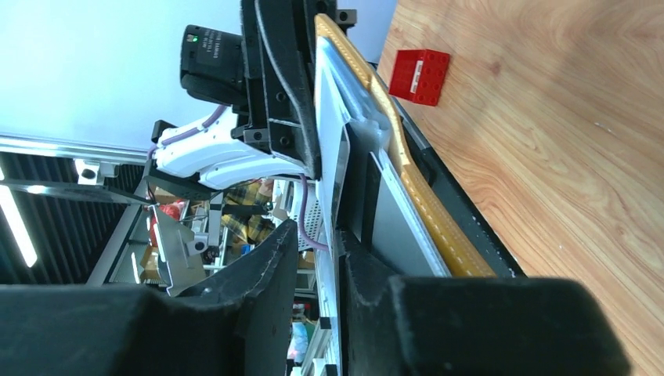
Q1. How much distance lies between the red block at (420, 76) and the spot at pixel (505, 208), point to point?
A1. 19.5 centimetres

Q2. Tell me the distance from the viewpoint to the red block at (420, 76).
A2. 40.4 centimetres

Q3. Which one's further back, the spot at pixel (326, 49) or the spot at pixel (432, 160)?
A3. The spot at pixel (432, 160)

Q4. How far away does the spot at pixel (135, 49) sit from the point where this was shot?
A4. 64.2 centimetres

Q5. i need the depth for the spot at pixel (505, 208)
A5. 29.1 centimetres

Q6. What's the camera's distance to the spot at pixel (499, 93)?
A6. 31.3 centimetres

